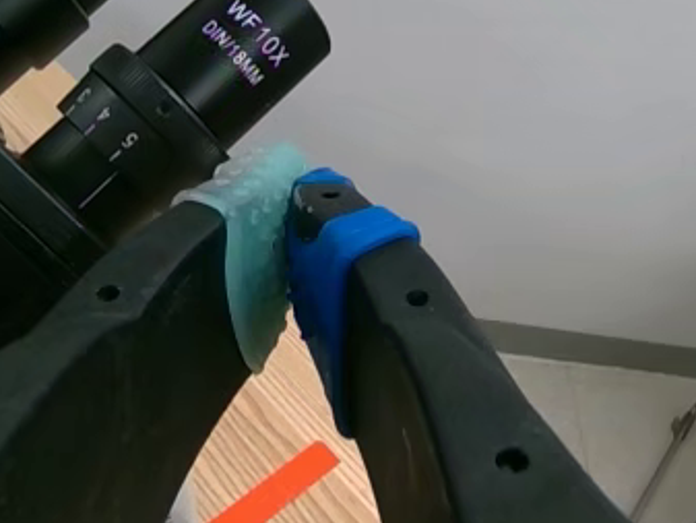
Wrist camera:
Between the spot at column 554, row 296 and the spot at column 110, row 176, the one that comes first in depth is the spot at column 110, row 176.
The spot at column 350, row 327 lies at a distance from the spot at column 110, row 176 of about 8 cm.
The z-distance from the camera to the spot at column 597, row 118 is 116 cm.
The spot at column 151, row 172 is at a depth of 16 cm.
From the lens, the spot at column 160, row 244 is about 10 cm away.
The distance separating the spot at column 151, row 172 and the spot at column 597, row 118 is roughly 109 cm.
